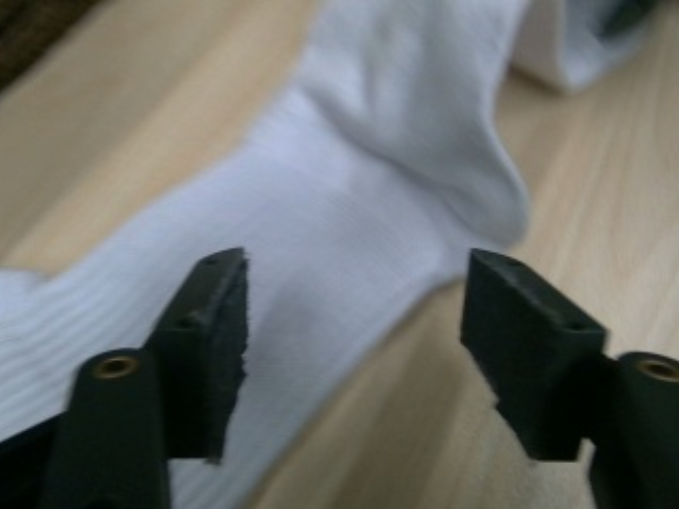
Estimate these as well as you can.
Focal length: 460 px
[request] distance from camera to pixel (493, 56)?
[reply] About 10.7 centimeters.
[request] How much extra distance from the camera does pixel (599, 75) have compared with pixel (370, 401)?
[reply] About 3.5 centimeters.
[request] depth of pixel (18, 382)
[reply] About 9.7 centimeters.
[request] Checking: how far is pixel (484, 81) from my camera right now?
[reply] About 10.9 centimeters.
[request] How far is pixel (440, 143) from where the picture was taken?
[reply] About 12.1 centimeters.
[request] Find the depth of pixel (342, 389).
[reply] About 11.3 centimeters.
